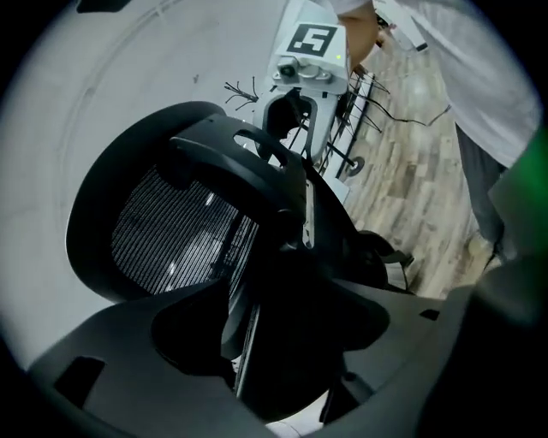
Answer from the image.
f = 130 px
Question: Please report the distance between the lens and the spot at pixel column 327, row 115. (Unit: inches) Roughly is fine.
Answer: About 5 in

